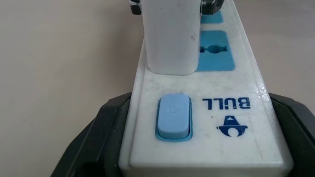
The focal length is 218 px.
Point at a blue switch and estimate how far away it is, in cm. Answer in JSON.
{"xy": [174, 117], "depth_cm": 7.8}
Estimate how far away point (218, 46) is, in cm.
11.2
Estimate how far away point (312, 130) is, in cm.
6.6
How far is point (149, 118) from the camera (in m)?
0.08
